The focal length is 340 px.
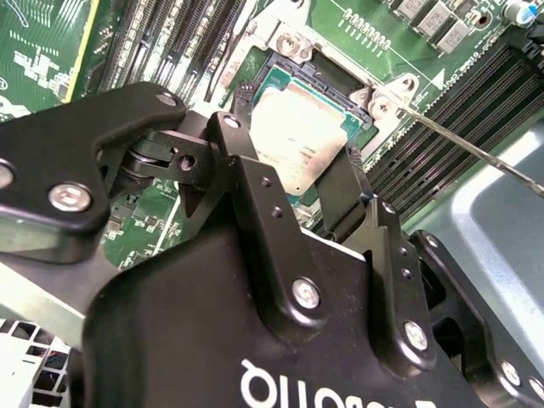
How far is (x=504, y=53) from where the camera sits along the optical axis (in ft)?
0.416

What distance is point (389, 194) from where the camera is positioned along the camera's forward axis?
0.557ft

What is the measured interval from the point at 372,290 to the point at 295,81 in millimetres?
81

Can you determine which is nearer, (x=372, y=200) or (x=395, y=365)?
(x=395, y=365)

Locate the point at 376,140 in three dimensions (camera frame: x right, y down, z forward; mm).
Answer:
(48, -28, 151)

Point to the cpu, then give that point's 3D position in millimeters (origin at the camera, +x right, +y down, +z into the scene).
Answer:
[297,135], at (12, -29, 144)

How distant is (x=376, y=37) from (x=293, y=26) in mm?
32

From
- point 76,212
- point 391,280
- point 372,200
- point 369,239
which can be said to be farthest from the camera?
point 372,200

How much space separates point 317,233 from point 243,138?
0.299 feet

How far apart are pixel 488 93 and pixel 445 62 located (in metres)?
0.023

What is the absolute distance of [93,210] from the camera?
6.3 cm

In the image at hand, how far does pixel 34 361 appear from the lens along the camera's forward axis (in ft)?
0.701

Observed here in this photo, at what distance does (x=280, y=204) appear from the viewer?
8.8 centimetres

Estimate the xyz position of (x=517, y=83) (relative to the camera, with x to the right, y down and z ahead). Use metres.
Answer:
(0.100, -0.048, 0.135)

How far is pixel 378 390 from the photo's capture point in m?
0.066

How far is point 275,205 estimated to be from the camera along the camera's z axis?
8.6cm

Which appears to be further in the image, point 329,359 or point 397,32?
point 397,32

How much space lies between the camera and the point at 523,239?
5.49 inches
